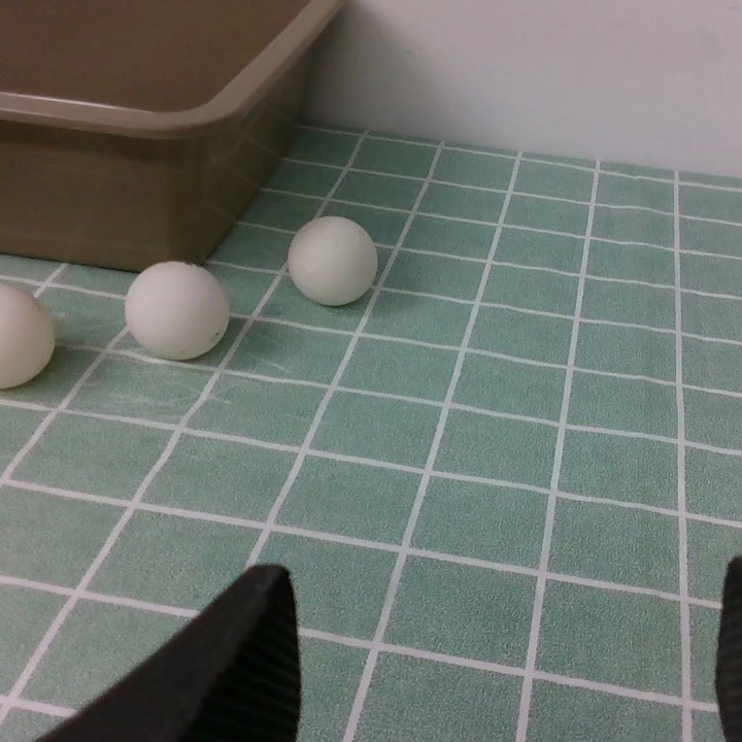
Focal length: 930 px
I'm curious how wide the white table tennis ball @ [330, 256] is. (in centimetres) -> 3.9 cm
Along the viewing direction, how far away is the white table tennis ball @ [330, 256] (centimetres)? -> 41.0 cm
